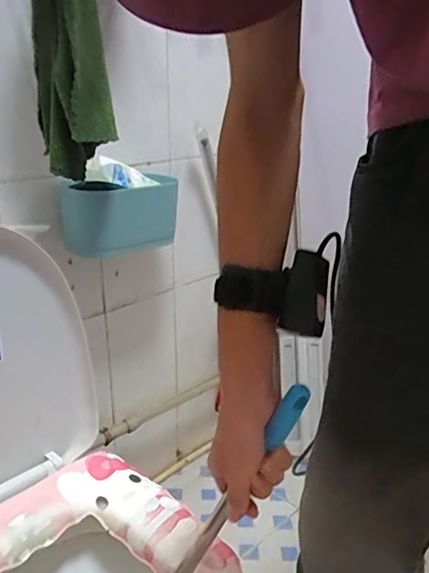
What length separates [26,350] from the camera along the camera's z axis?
76.1 centimetres

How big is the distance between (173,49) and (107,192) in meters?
0.385

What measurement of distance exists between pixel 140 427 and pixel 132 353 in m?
0.181

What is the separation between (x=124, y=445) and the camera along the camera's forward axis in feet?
3.848

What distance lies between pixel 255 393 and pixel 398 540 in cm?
35.4

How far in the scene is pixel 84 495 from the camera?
2.433 ft

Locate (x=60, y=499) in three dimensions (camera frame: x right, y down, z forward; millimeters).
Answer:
(-230, 316, 730)

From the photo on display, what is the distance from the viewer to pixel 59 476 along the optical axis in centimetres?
75.7

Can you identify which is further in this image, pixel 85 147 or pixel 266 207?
pixel 85 147

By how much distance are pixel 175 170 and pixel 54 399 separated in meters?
0.613

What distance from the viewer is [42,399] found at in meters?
0.787

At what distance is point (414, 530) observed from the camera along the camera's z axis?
2.114 feet

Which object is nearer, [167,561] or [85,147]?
[167,561]

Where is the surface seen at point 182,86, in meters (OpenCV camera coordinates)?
(-0.074, -0.436, 1.111)

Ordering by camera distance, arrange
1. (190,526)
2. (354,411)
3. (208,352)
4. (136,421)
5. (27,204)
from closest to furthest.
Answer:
(354,411) < (190,526) < (27,204) < (136,421) < (208,352)

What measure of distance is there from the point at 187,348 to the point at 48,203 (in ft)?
1.862

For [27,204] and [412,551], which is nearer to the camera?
[412,551]

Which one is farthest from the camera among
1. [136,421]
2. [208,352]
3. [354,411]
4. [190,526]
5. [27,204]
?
[208,352]

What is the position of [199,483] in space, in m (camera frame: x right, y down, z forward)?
(-0.045, 0.540, 1.387)

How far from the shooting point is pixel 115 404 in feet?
3.819

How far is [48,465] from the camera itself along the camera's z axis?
30.58 inches

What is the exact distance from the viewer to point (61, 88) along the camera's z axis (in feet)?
2.284

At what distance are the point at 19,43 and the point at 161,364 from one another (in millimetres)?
764
